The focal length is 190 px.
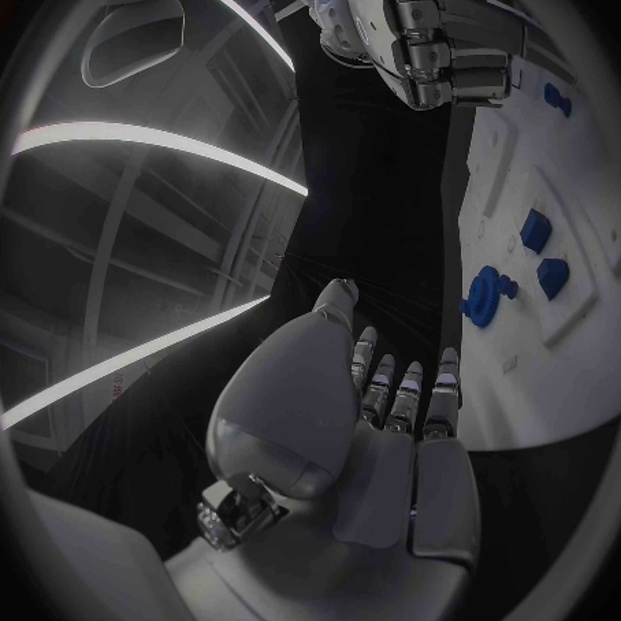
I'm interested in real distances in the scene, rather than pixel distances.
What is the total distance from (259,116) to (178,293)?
7.203 ft

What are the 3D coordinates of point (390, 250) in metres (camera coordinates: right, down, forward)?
(0.572, -0.340, 1.221)

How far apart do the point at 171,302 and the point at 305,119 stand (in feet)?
6.728

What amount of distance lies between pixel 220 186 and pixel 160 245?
922mm

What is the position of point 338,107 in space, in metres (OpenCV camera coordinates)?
(0.176, -1.057, 0.915)

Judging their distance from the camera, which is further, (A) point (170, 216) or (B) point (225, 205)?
(B) point (225, 205)

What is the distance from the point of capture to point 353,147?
3.429 feet

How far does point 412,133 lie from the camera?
771mm

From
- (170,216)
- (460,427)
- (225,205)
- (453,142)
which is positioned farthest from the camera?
(225,205)

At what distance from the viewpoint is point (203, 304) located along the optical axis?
2.124 metres

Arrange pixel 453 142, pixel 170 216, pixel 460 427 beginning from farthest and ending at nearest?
pixel 170 216 > pixel 453 142 > pixel 460 427

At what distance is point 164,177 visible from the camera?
1.408 m

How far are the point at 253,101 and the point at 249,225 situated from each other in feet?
4.843

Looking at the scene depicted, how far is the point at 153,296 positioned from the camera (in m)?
1.645

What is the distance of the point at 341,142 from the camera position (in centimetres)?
107.4

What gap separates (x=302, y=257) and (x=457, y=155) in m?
1.317

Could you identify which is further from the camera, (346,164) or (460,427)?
(346,164)

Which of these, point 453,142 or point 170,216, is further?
point 170,216

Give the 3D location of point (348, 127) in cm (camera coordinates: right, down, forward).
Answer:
(24.3, -96.4, 97.6)

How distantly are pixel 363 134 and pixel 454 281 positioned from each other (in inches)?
42.66

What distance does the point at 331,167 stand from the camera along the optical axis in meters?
1.249

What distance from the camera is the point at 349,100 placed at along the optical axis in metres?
0.847

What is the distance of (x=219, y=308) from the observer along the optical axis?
210.7 cm
